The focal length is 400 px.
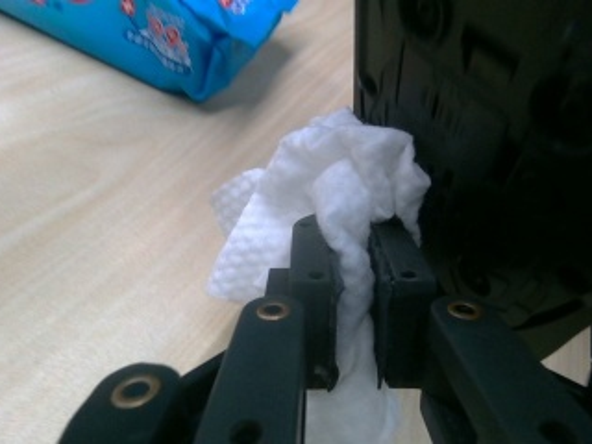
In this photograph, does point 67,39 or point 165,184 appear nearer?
point 165,184

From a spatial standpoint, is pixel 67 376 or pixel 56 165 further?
pixel 56 165

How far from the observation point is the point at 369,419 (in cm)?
9.6

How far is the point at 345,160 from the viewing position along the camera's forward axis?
0.102 meters

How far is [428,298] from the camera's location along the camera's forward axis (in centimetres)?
7.4

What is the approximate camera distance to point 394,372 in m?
0.080

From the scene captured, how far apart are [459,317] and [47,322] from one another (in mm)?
118

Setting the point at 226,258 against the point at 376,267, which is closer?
the point at 376,267

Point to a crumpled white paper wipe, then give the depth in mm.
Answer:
[332, 198], 94 mm

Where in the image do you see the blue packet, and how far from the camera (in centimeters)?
[165,36], 17.6 centimeters

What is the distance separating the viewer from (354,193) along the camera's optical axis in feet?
0.311

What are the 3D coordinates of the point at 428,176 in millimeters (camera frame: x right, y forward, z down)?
(32, 95, -11)

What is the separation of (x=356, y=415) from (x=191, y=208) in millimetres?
105

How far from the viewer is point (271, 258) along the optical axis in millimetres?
105

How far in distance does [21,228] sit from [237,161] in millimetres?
90

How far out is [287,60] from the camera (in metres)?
0.259

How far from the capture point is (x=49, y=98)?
172 millimetres

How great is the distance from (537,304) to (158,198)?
13.5 cm

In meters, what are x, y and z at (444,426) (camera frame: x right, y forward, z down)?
(0.025, 0.067, 0.035)
